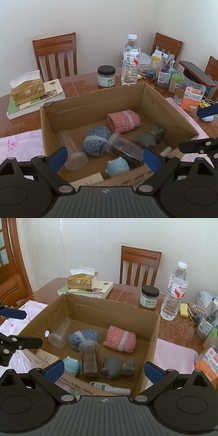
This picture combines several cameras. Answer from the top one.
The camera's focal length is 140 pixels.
[INFO] front-most of the cardboard box at 92,105, the pale blue toy at 118,166: pale blue toy
[INFO] the blue-grey knitted roll at 97,140 depth from viewpoint (inches): 11.9
